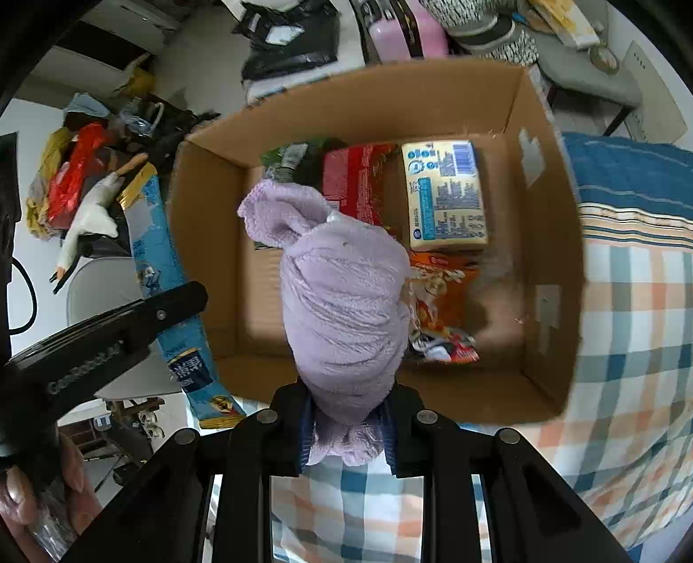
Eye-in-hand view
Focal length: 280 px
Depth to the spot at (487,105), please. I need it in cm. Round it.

18 centimetres

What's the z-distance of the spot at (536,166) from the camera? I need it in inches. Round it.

6 inches

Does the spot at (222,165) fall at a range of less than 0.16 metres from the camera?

nope

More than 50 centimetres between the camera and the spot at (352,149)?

nope

